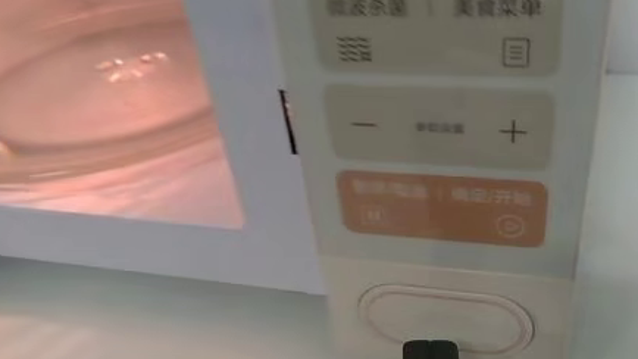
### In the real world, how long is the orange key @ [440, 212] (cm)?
5.8 cm

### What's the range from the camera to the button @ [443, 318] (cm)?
18.7 cm

